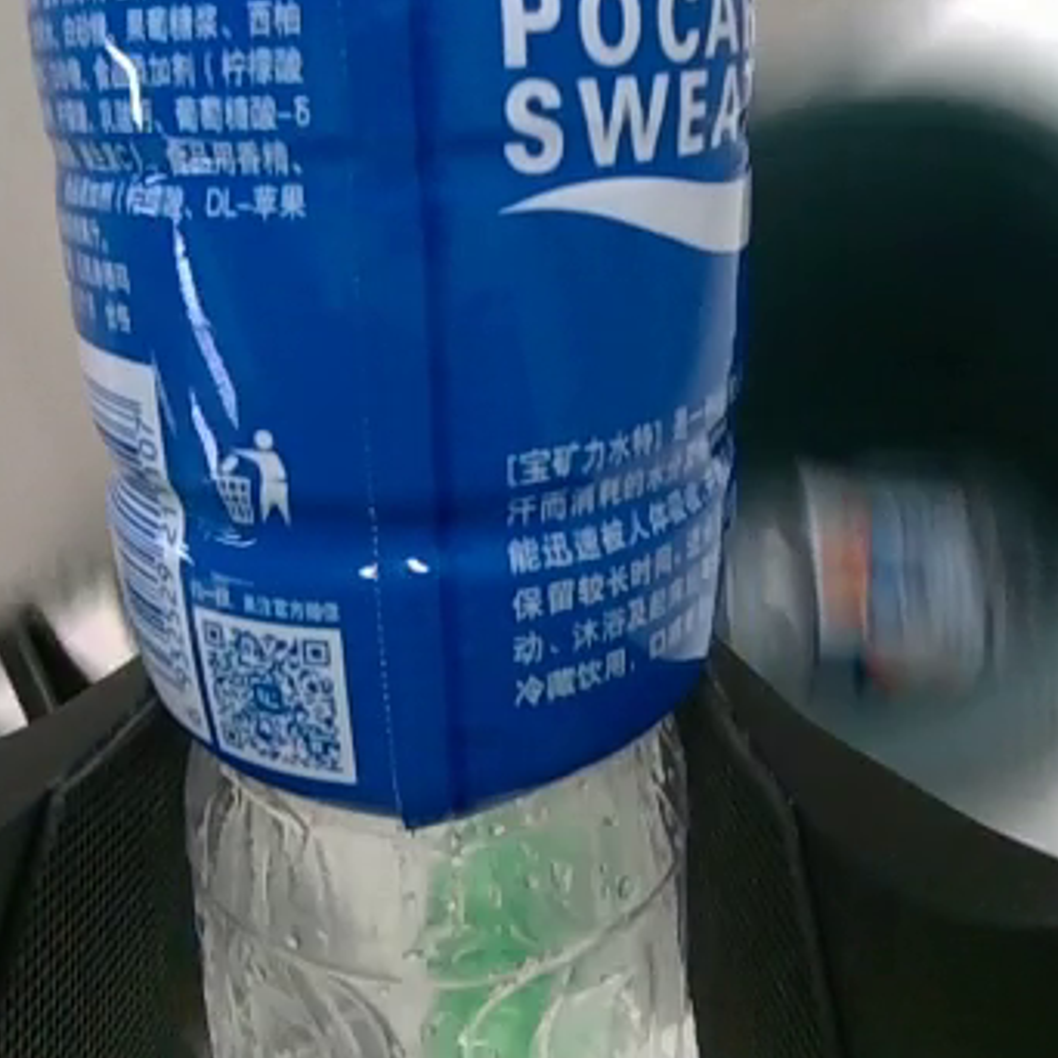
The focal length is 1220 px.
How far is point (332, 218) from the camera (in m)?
0.08
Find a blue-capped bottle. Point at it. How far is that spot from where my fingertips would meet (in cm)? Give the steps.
Where the fingertips would meet: at (450, 633), depth: about 14.9 cm
Blue-capped bottle: at (394, 7), depth: about 7.2 cm
Forward = object depth - fingertip depth = 7.2 - 14.9 = -7.7 cm
Right of the fingertips: about 0.0 cm
Down from the fingertips: about -4.6 cm
Straight-line distance = sqrt(forward^2 + right^2 + down^2) = sqrt((-7.7)^2 + 0.0^2 + (-4.6)^2) = 9.0 cm
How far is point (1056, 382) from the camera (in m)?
0.43
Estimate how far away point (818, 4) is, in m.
0.77
